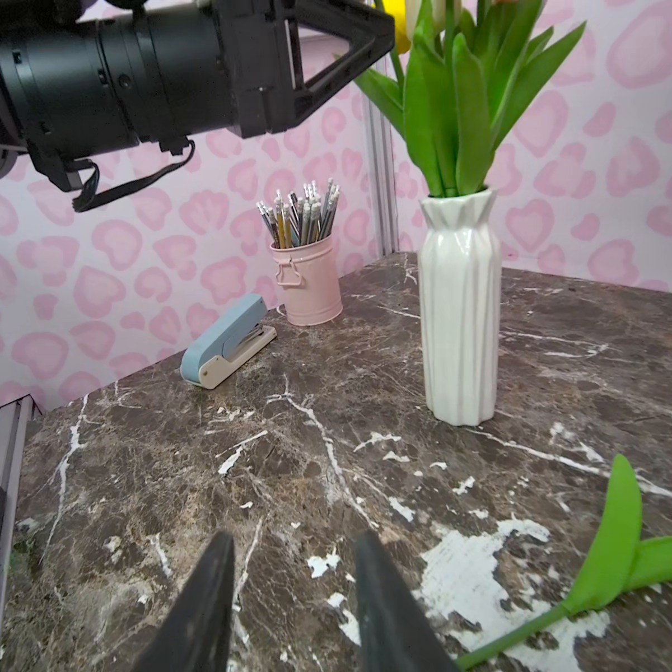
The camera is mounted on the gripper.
Q1. Is the gap between the fingertips and the blue stapler at column 226, row 343 smaller than 0.29 meters? Return a boolean.
A1. false

Q2. For the next grasp on the white ribbed vase at column 458, row 326, shift left or shift right?
A2. It's right for the white ribbed vase at column 458, row 326.

Q3. How far forward, along the gripper's axis, is the white ribbed vase at column 458, row 326 from the tips of the jaws?
A3. 0.199 meters in the pointing direction.

